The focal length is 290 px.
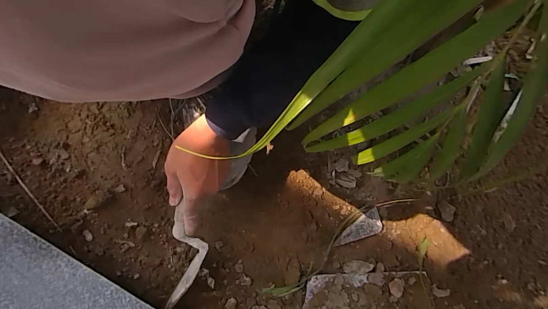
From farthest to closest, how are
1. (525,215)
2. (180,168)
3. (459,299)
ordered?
(525,215) > (459,299) > (180,168)

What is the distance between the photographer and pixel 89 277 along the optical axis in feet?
1.215

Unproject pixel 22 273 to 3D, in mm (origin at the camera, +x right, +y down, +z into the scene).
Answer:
(-321, 151, 368)

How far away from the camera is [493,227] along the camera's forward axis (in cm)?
52.5

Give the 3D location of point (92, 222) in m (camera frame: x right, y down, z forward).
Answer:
(-0.310, 0.115, 0.492)

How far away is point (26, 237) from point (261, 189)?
13.35 inches

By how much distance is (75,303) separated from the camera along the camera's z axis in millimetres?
363

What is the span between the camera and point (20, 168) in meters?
0.505

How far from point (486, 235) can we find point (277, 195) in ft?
1.230

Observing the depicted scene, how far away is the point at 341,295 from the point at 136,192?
1.277 ft

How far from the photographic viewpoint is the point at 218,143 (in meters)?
0.372

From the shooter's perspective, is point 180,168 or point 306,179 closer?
point 180,168

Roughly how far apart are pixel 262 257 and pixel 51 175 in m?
0.400

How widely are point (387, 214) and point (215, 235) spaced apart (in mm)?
302

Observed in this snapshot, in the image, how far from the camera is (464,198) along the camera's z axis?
530mm

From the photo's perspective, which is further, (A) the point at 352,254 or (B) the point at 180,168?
(A) the point at 352,254

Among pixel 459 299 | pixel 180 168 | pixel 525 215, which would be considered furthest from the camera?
pixel 525 215

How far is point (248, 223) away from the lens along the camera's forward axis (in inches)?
20.28

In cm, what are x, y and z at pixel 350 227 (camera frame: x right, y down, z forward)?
(13.2, 12.5, 50.7)

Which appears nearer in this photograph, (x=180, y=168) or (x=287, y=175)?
(x=180, y=168)

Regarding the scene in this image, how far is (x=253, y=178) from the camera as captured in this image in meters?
0.529

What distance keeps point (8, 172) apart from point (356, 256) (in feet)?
2.046

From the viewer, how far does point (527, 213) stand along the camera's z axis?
1.786 feet
